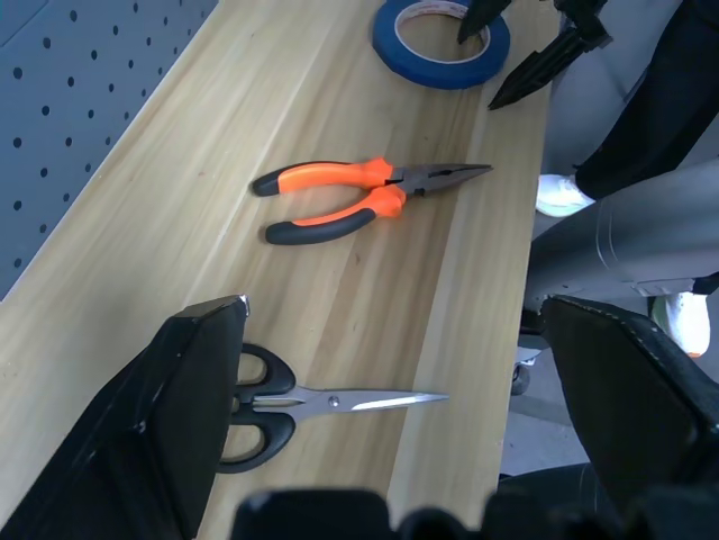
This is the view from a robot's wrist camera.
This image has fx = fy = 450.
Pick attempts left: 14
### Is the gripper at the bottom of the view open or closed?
The gripper is open, with its two jaws set wide apart.

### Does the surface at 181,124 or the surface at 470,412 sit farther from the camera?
the surface at 181,124

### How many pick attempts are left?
14 pick attempts

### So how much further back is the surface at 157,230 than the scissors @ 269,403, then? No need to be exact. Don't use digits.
forty millimetres

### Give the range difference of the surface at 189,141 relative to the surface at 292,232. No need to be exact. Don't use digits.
forty-one millimetres

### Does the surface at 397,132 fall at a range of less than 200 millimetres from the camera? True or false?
false

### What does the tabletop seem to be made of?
The tabletop seems to be made of wood.

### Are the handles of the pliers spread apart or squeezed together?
The handles of the pliers are spread apart.

